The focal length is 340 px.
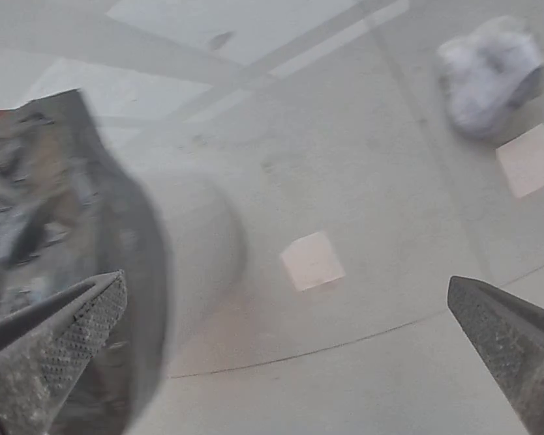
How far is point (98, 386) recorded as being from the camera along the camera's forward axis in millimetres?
190

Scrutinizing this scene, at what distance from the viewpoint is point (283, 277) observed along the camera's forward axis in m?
0.42

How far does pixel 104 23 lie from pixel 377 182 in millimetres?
438

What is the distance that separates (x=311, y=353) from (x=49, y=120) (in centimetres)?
38.2

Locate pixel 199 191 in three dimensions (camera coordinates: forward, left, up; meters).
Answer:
(0.399, 0.085, 0.029)

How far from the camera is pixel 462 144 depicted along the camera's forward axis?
312 mm

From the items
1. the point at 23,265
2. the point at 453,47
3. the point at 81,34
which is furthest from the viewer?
the point at 81,34

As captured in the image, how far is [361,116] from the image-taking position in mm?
338

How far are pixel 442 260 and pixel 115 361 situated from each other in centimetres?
31.7

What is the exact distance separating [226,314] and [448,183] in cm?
31.5

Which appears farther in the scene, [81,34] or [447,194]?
[81,34]

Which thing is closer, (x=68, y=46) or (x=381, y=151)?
(x=381, y=151)

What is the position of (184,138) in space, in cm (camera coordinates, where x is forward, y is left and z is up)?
(41.3, 11.0, 9.6)

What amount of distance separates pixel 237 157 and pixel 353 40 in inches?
7.45

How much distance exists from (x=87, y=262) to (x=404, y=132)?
0.30m

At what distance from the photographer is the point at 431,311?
0.37 m

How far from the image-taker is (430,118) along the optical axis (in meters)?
0.32

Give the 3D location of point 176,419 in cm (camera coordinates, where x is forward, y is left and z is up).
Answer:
(54.8, 15.8, -34.5)

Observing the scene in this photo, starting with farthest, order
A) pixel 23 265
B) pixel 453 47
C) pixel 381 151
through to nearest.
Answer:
1. pixel 381 151
2. pixel 453 47
3. pixel 23 265

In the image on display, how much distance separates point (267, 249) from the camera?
0.41 metres

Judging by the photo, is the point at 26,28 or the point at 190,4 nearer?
the point at 190,4

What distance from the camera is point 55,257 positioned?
181mm

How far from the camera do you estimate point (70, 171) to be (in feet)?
0.62
